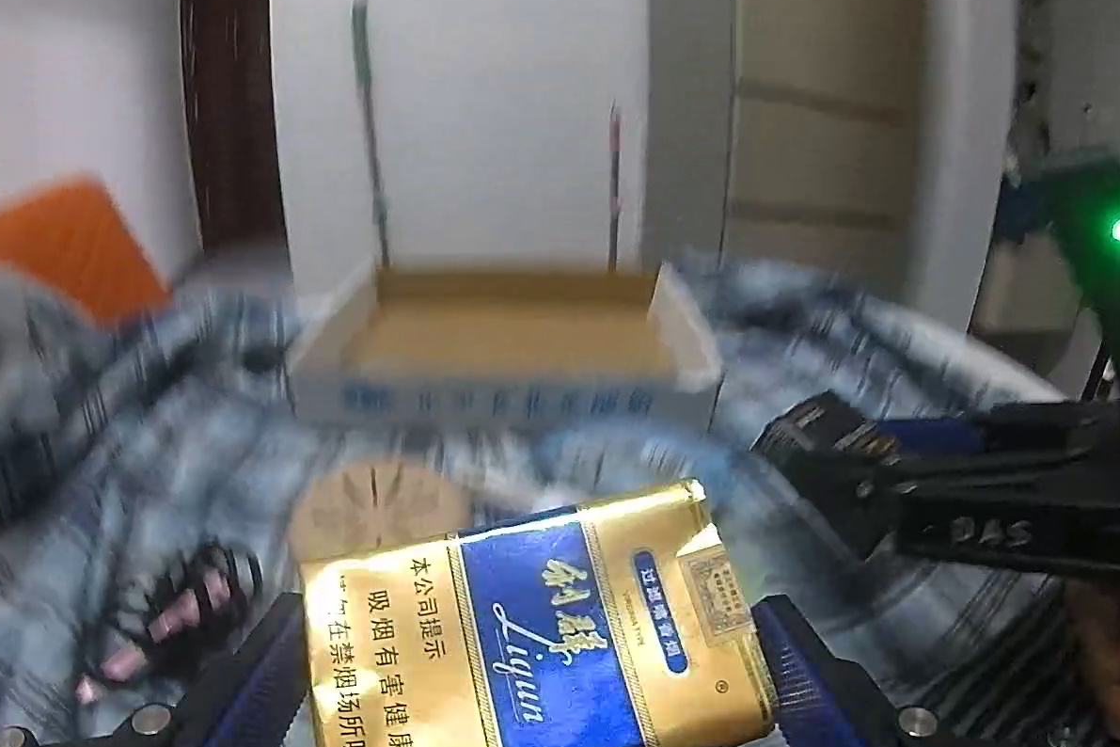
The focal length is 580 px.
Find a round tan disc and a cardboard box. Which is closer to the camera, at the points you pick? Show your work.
Round tan disc: pixel (374, 503), depth ≈ 24.5 cm
Cardboard box: pixel (489, 346), depth ≈ 41.0 cm
Comparison: 24.5 < 41.0
Answer: round tan disc
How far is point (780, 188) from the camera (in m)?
1.030
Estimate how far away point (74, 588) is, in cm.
18.5
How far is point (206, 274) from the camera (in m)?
3.219
